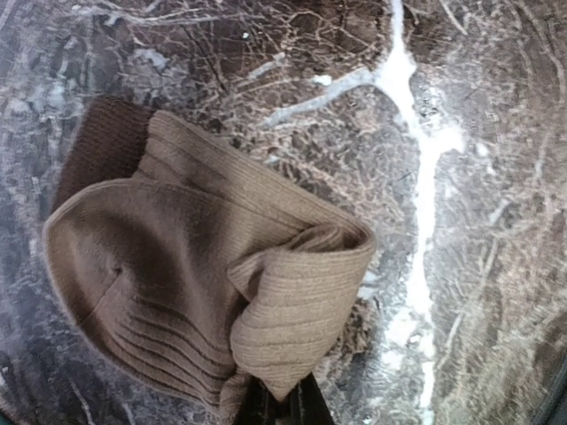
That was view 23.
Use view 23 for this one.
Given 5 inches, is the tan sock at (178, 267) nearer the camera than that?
Yes.

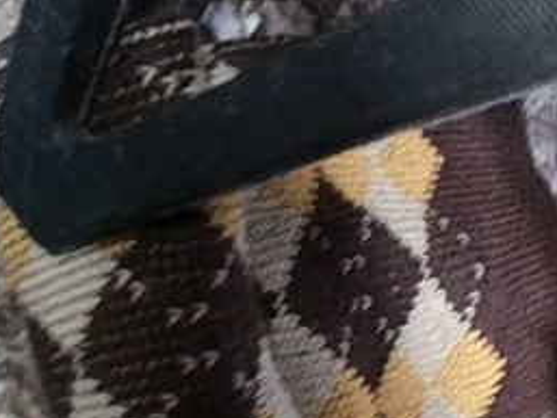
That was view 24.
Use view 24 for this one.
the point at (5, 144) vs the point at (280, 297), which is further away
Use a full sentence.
Checking the point at (5, 144) against the point at (280, 297), the farther from the camera turns out to be the point at (280, 297).

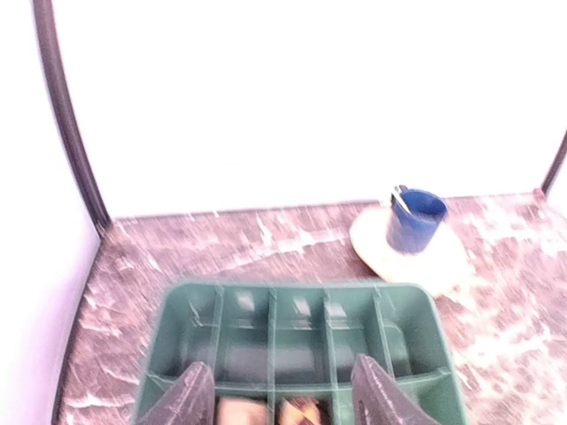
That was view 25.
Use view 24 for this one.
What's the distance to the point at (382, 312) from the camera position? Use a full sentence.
The camera is separated from the point at (382, 312) by 4.5 inches.

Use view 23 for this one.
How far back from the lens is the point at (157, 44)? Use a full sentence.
The point at (157, 44) is at a depth of 3.6 inches.

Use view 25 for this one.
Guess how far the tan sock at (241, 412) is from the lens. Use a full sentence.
The z-distance from the camera to the tan sock at (241, 412) is 9.9 inches.

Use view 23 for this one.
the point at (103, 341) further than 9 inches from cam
No.

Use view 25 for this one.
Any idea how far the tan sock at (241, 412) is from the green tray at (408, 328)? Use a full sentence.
A straight line from the tan sock at (241, 412) to the green tray at (408, 328) would be 9.3 inches long.

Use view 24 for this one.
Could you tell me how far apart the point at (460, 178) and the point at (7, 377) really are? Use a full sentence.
The point at (460, 178) and the point at (7, 377) sit about 3.4 inches from each other.

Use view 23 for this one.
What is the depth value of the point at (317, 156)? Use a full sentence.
The depth of the point at (317, 156) is 3.6 inches.

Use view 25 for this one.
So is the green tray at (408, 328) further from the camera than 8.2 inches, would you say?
Yes.

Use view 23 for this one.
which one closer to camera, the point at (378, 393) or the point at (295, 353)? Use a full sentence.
Out of the point at (378, 393) and the point at (295, 353), closest to the camera is the point at (295, 353).

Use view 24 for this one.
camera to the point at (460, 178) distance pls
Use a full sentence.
Seen from the camera, the point at (460, 178) lies at a depth of 5.3 inches.

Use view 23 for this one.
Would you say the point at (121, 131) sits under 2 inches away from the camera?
No.

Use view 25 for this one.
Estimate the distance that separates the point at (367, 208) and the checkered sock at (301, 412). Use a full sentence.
Between the point at (367, 208) and the checkered sock at (301, 412), the distance is 17.2 inches.

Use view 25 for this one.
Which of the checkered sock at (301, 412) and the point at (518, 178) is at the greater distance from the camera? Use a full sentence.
Comparing the point at (518, 178) and the checkered sock at (301, 412), the more distant object is the point at (518, 178).

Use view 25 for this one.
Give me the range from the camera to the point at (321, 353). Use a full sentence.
The z-distance from the camera to the point at (321, 353) is 13.8 inches.

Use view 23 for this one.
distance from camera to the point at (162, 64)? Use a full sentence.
By my estimate, the point at (162, 64) is 3.7 inches from the camera.

